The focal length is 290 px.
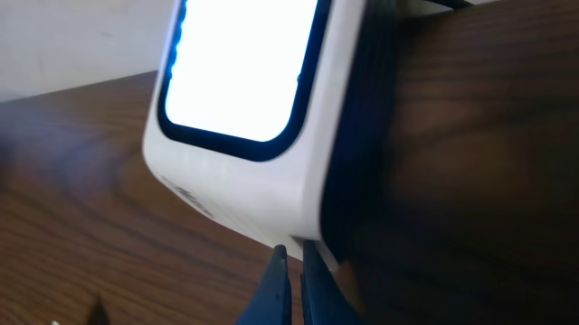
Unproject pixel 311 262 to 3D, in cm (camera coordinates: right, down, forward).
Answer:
(0.7, 2.7, 7.9)

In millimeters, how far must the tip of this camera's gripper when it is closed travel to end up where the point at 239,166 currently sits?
37

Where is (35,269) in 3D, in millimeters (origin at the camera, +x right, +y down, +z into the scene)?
(-192, 83, 222)

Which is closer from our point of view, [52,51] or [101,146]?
[101,146]

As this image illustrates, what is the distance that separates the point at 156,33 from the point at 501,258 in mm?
256

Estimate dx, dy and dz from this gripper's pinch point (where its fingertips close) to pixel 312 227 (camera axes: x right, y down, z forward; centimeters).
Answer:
(0.8, -1.5, -0.7)

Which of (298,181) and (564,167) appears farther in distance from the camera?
(564,167)

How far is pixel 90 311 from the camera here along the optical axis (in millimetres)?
181

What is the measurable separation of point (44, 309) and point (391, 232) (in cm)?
23.4

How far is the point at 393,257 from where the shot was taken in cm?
12.3

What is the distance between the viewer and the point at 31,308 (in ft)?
0.673

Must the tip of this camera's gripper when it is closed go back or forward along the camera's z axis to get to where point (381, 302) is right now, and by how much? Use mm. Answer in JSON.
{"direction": "forward", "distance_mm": 23}

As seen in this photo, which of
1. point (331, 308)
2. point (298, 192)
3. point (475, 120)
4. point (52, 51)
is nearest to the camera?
point (331, 308)

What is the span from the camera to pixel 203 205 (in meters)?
0.132

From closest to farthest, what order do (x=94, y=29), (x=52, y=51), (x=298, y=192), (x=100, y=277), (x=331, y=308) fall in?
1. (x=331, y=308)
2. (x=298, y=192)
3. (x=100, y=277)
4. (x=94, y=29)
5. (x=52, y=51)

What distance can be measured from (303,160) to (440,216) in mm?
73

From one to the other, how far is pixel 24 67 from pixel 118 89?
0.136 m

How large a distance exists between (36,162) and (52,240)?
0.390 feet

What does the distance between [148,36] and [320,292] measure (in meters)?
0.243

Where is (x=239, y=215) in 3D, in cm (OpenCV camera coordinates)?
(-1.8, 2.0, 11.0)

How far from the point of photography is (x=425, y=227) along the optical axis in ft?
0.401

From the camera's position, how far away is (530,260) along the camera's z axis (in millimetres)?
103

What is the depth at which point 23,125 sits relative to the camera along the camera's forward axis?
35.9 centimetres

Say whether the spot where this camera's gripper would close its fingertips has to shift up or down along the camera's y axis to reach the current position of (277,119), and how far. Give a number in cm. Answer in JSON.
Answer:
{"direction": "up", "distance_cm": 4.8}

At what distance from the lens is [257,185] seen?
0.092 m

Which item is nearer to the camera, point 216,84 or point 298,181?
point 298,181

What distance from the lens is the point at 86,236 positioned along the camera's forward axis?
21.4 cm
